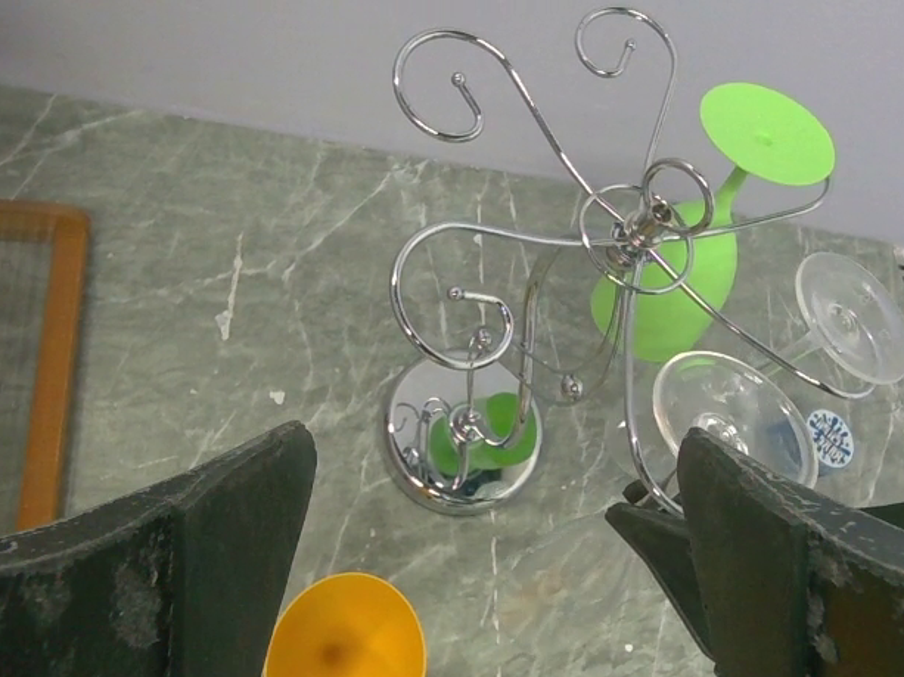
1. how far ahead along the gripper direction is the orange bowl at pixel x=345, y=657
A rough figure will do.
approximately 2 centimetres
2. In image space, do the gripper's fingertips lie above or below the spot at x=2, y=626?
above
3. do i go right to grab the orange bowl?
no
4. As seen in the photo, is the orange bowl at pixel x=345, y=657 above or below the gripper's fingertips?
below
